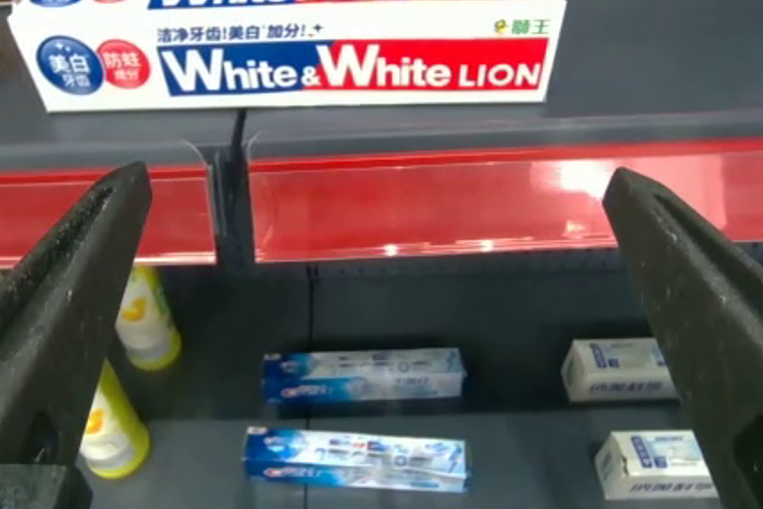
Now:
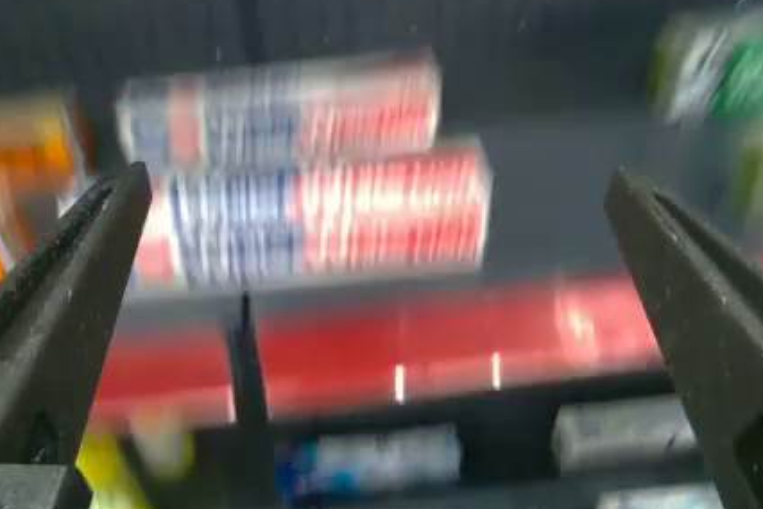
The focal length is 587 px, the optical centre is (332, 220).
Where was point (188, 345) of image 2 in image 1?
[163, 168]
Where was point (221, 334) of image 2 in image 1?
[205, 158]
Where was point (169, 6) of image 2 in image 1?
out of view
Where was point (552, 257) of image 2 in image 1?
[630, 104]
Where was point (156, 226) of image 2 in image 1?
[131, 12]
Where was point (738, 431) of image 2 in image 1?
on the gripper
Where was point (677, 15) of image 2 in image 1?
out of view
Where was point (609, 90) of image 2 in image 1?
out of view
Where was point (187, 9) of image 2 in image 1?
out of view
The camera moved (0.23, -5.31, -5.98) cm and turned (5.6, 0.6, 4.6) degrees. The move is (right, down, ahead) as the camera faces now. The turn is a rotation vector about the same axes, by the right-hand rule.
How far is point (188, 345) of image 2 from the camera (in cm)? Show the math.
Match in image 1: (163, 168)
Lens distortion: small
With the camera's turn undone = (163, 168) rotated by (-5.6, -0.6, -4.6) degrees = (155, 239)
Shift in y = 239 - 345 = -106 px
Pixels from centre = 239 - 220 = 19 px
Depth = (focal length * move down - pixels from centre * move ahead) / shift = (587 * (-5.31) - 19 * (-5.98)) / (-106) = (-3116.97 - (-113.62)) / (-106) = -3003.35 / (-106) = 28.3 cm
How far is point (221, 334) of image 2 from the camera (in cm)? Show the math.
Match in image 1: (205, 158)
Lens distortion: small
With the camera's turn undone = (205, 158) rotated by (-5.6, -0.6, -4.6) degrees = (197, 226)
Shift in y = 226 - 334 = -108 px
Pixels from centre = 226 - 220 = 6 px
Depth = (focal length * move down - pixels from centre * move ahead) / shift = (587 * (-5.31) - 6 * (-5.98)) / (-108) = (-3116.97 - (-35.88)) / (-108) = -3081.09 / (-108) = 28.5 cm
